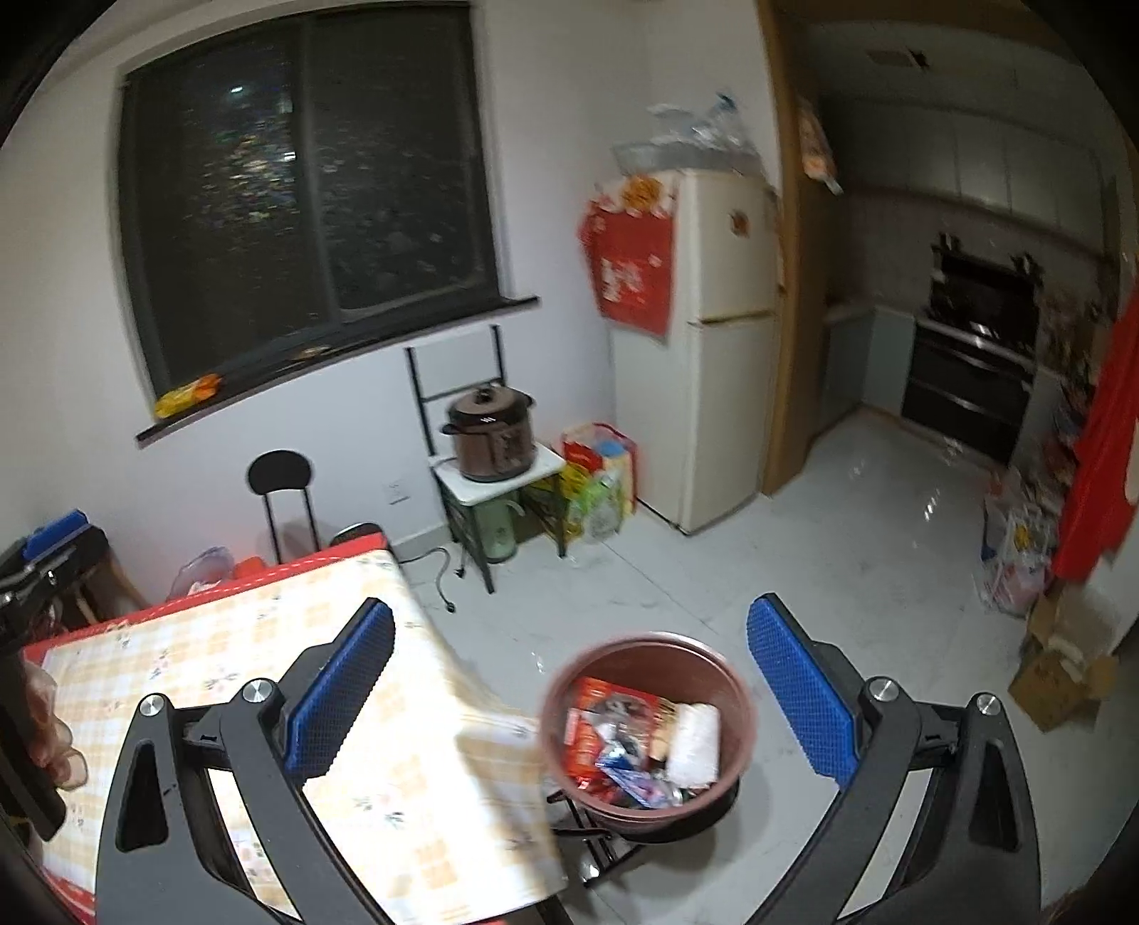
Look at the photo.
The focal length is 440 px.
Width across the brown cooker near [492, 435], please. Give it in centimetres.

27.9

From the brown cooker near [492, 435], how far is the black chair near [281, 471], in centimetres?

64.2

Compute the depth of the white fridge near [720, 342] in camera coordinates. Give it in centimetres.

136.9

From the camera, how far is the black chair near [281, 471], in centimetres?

103.1

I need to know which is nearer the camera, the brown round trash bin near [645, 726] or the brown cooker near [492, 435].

brown round trash bin

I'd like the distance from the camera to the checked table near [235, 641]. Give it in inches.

20.4

